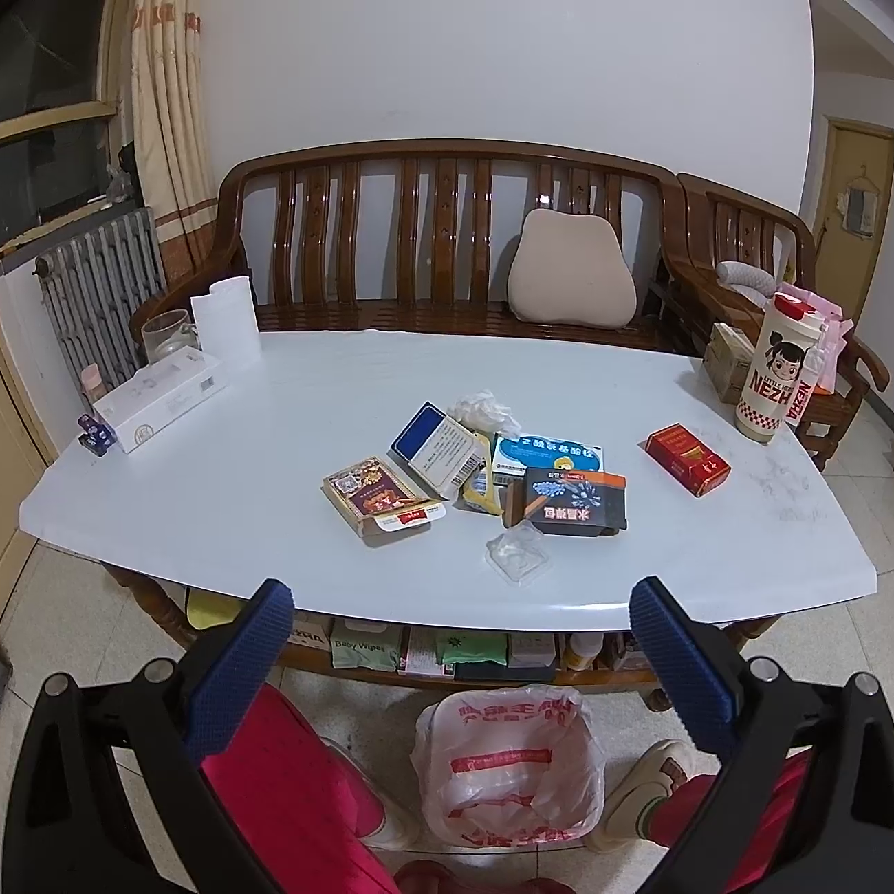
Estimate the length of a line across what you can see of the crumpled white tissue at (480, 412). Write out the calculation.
True size ≈ 6.1 cm
Endpoints: (463, 398), (511, 437)
Size in pixels = sqrt((511 - 463)^2 + (437 - 398)^2) = 62 px
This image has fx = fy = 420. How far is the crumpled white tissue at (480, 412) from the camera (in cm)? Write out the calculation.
Depth = focal length * true size / size in pixels = 420 * 6.1 / 62 = 41.3 cm
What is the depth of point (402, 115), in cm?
106.9
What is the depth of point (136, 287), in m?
0.93
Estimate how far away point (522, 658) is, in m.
0.54
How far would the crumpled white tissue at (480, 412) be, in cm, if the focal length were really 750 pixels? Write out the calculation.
Depth = focal length * true size / size in pixels = 750 * 6.1 / 62 = 73.8 cm
